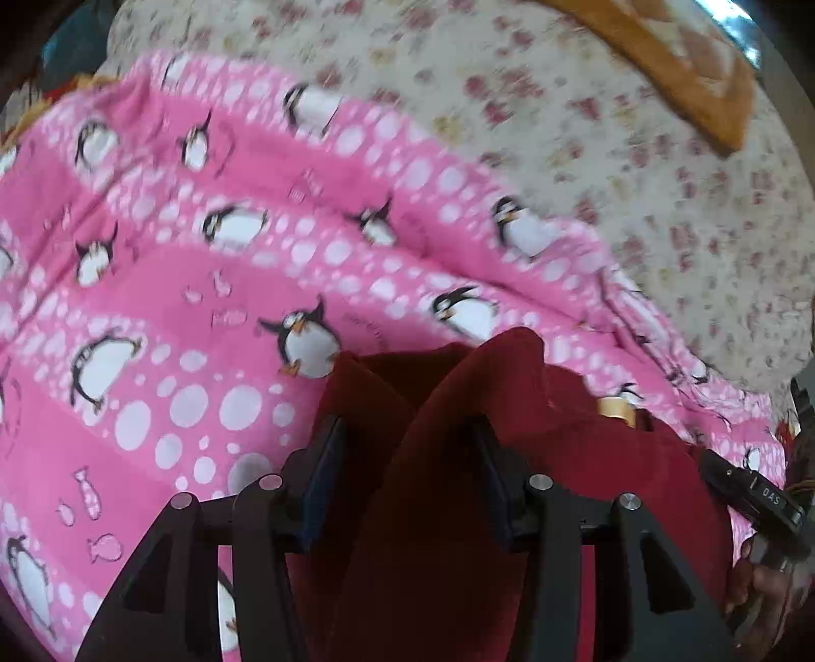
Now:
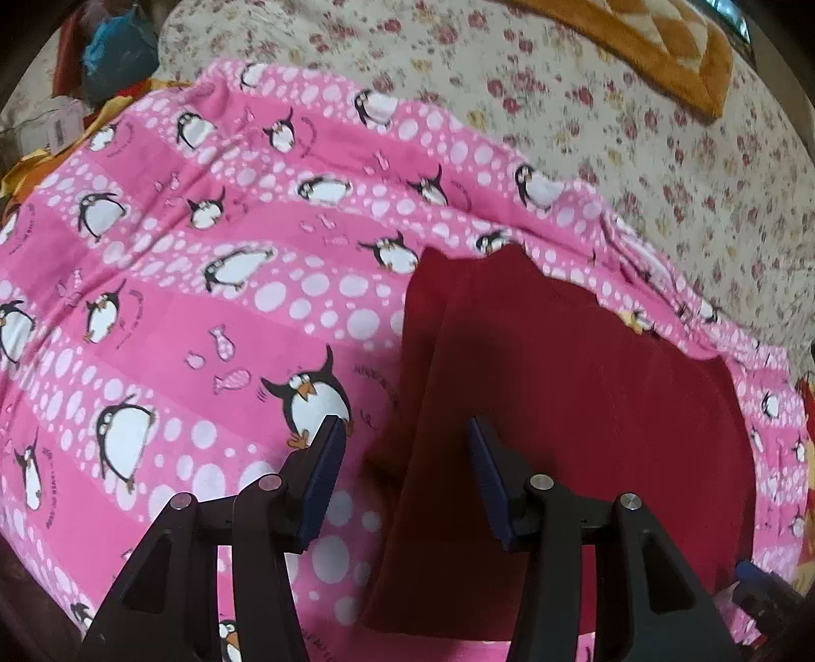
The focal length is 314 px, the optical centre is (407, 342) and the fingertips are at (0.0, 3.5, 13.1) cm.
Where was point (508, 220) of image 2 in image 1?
[478, 273]
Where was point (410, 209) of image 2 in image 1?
[343, 255]
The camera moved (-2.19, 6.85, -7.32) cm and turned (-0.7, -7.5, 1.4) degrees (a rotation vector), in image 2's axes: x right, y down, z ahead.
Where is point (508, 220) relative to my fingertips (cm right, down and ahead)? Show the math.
In image 1: (478, 273)
Lens distortion: too large to triangulate
Estimated depth: about 30.1 cm
Right of the camera: about 10.6 cm
Down from the camera: about -12.8 cm
Offset = (right, down, depth) - fingertips = (10.6, -12.8, 30.1) - (0.0, 3.5, 13.1) = (10.6, -16.3, 17.0) cm
Between the fingers? no
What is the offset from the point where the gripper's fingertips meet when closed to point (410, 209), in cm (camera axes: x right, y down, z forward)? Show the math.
In image 1: (343, 255)
Lens distortion: too large to triangulate
Estimated depth: about 29.3 cm
Right of the camera: about 0.3 cm
Down from the camera: about -13.2 cm
Offset = (right, down, depth) - fingertips = (0.3, -13.2, 29.3) - (0.0, 3.5, 13.1) = (0.3, -16.7, 16.2) cm
Between the fingers? no
